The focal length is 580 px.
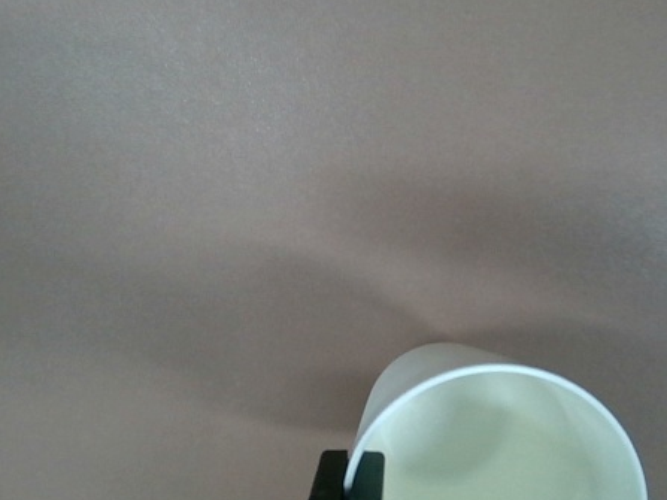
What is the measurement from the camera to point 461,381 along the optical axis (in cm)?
23.1

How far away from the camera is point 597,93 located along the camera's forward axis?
0.220m

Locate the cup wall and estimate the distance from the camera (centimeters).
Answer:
(502, 445), 22.0 centimeters

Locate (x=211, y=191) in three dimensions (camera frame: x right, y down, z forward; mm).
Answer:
(-49, -23, 243)

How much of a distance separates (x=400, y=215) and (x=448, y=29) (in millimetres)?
73

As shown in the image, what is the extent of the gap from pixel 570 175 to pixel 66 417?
242 mm

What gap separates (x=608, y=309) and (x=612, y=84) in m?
0.090

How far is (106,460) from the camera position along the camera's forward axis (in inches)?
10.52

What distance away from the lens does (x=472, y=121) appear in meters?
0.227

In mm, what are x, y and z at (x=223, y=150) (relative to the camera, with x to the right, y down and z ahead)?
(-44, -40, 239)

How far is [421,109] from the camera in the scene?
0.228m

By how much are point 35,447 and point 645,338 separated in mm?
276

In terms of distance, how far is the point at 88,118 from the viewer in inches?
9.58

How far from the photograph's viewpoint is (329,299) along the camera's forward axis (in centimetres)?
24.4

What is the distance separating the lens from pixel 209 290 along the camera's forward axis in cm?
24.9

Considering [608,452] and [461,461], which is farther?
[461,461]

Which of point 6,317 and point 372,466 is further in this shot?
point 6,317

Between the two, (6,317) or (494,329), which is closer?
(494,329)
